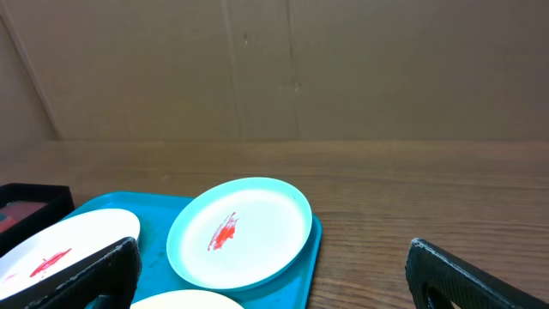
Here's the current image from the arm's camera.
Robot, is the white plate @ 84,233 under 600 mm from your finger tips? Yes or no?
=> Yes
sideways + vertical offset from gripper axis to the tray @ 283,293
Roughly is fine.
=> Right by 11 mm; down by 184 mm
